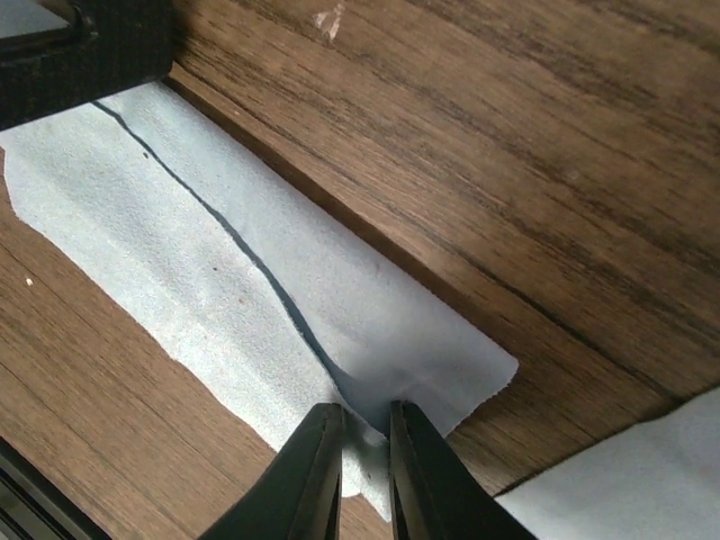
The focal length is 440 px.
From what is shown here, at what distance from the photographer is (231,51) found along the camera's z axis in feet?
0.284

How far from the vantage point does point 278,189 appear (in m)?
0.090

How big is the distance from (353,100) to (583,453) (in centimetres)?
7.9

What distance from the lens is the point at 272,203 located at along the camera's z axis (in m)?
0.092

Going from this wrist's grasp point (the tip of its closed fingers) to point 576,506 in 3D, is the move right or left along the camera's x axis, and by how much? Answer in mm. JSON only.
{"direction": "right", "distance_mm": 42}

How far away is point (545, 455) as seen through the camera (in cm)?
8.6

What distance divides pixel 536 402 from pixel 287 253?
58 mm

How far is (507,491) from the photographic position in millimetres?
92

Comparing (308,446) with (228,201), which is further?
(228,201)

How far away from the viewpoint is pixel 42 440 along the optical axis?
0.169 metres

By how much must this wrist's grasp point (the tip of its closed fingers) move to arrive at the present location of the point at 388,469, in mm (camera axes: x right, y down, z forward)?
(6, 12, 6)

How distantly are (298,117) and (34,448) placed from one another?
7.05 inches

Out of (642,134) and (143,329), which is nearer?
(642,134)

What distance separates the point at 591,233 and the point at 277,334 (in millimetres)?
69

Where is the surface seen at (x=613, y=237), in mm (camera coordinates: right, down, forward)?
(41, -5, 70)

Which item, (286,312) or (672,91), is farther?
(286,312)

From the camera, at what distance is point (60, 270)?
131mm

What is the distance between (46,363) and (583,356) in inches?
6.53

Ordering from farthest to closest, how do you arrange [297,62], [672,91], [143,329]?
[143,329] → [297,62] → [672,91]

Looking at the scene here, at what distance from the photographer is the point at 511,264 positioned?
0.078m

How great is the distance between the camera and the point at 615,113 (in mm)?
65

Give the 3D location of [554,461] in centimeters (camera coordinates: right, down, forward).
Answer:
(3.9, 3.8, 8.6)

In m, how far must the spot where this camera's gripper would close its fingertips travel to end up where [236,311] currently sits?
0.041

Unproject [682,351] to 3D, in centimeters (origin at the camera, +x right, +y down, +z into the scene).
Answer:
(5.3, 1.3, 7.1)

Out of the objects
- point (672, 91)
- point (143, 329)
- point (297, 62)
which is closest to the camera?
point (672, 91)

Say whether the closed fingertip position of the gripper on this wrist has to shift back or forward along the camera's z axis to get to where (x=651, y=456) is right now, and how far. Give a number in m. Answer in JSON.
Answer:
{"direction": "back", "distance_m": 0.018}

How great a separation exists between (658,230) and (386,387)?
5.9cm
